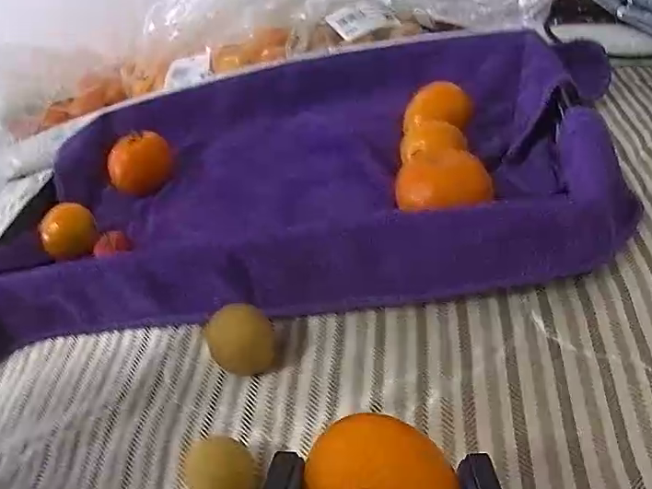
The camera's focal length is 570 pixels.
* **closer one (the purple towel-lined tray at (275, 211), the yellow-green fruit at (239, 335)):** yellow-green fruit
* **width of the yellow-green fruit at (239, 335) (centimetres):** 2.6
